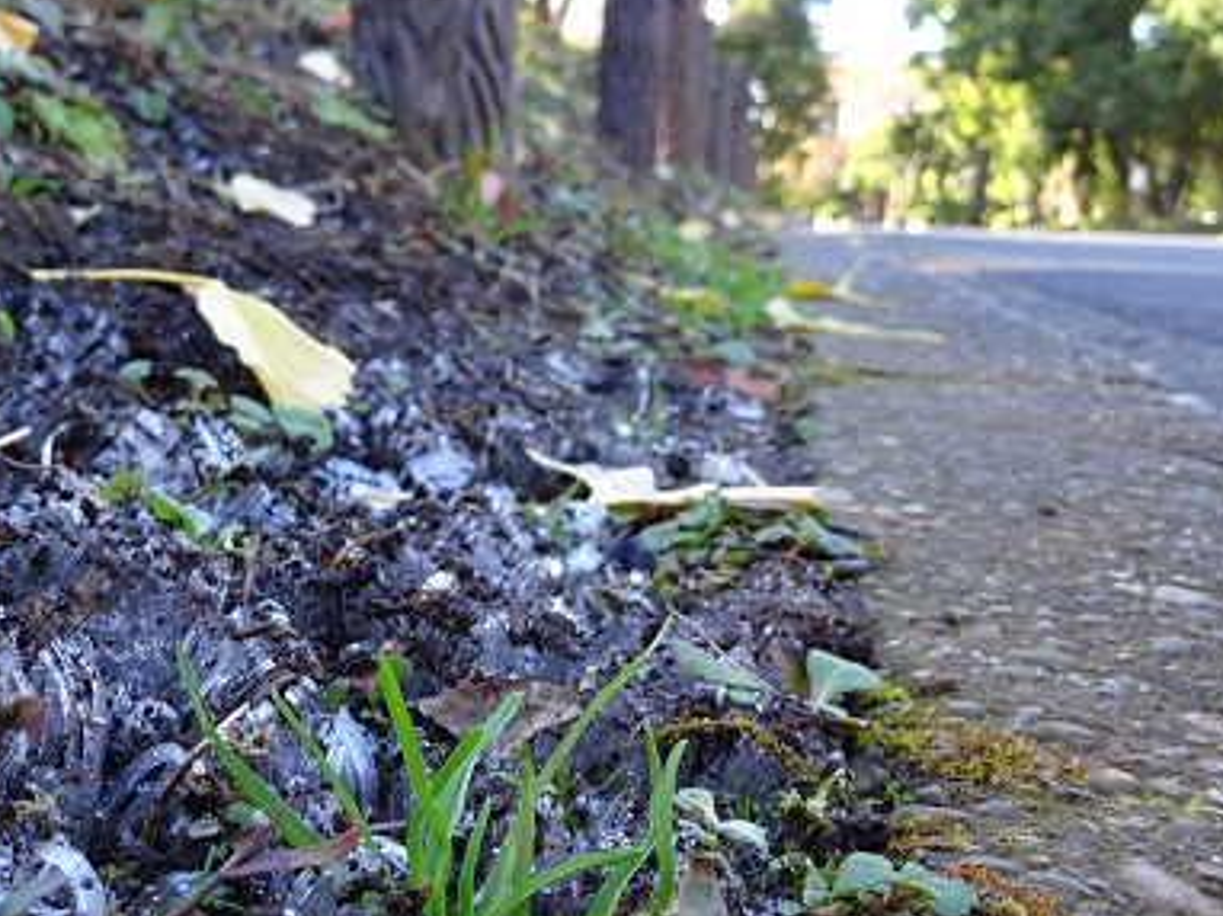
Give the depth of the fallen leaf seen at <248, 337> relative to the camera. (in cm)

Depth: 61.9 cm.

